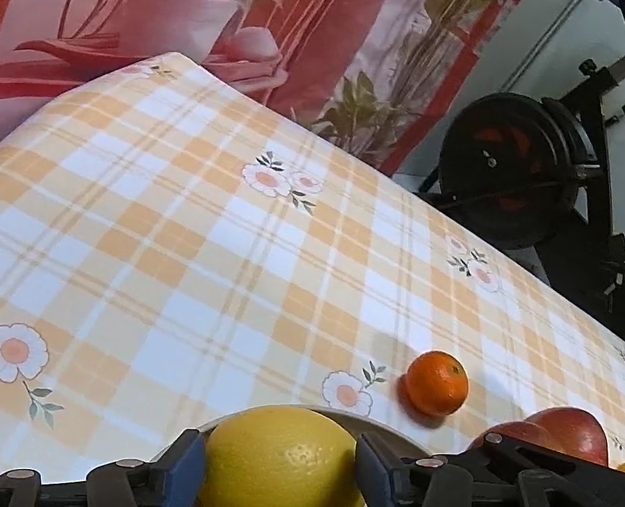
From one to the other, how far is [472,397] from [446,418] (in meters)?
0.036

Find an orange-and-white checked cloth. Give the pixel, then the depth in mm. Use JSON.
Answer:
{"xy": [158, 247], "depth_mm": 265}

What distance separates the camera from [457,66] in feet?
3.045

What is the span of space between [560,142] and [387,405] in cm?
122.9

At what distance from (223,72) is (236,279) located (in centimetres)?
38.2

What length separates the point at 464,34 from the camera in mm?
850

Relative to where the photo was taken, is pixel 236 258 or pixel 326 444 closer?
pixel 326 444

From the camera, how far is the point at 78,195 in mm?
264

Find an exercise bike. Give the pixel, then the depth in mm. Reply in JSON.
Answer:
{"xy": [590, 194], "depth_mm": 1215}

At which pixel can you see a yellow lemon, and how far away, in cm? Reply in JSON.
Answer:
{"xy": [281, 483], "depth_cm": 13.6}

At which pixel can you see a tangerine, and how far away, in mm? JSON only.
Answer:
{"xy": [437, 383], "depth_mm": 260}

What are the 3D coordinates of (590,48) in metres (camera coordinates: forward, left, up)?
(1.397, -0.942, 0.728)

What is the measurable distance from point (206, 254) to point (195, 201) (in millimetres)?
46

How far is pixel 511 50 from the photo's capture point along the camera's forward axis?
57.61 inches

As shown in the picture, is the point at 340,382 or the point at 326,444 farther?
the point at 340,382

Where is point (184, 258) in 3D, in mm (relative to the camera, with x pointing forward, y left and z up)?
(269, 70, -2)

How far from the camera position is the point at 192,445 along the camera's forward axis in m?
0.121

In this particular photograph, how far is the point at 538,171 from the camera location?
1.293m

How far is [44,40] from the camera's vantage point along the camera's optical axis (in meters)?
0.381

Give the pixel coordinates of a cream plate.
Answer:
(377, 430)

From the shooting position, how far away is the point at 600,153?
118.4cm

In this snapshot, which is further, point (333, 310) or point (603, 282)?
point (603, 282)
